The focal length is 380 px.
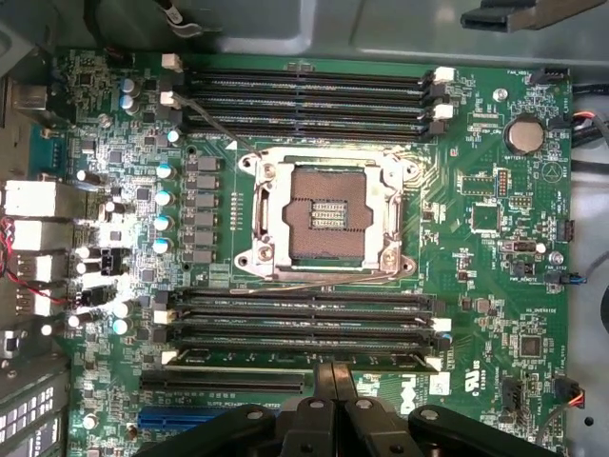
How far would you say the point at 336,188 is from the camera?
0.214 metres

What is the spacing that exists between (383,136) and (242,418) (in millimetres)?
169

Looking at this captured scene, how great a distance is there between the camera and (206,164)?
0.209 metres

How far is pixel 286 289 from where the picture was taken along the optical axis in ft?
0.699

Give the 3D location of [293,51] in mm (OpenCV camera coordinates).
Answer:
(-6, -104, 215)

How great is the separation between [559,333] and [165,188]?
0.800 feet

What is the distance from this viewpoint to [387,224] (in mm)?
213

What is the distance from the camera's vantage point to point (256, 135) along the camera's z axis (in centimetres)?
21.5

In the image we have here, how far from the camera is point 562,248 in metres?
0.218

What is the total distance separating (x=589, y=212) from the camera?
0.229 meters

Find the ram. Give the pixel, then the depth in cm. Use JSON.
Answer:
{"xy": [238, 360], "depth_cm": 19.7}

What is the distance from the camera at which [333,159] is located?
215 millimetres

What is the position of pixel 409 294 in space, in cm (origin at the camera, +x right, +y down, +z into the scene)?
(6.1, 3.5, 21.5)

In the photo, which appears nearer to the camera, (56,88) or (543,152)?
(56,88)

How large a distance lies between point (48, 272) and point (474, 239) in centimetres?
23.6

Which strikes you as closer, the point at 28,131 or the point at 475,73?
the point at 28,131

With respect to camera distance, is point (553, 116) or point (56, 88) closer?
point (56, 88)

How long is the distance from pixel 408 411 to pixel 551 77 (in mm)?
209
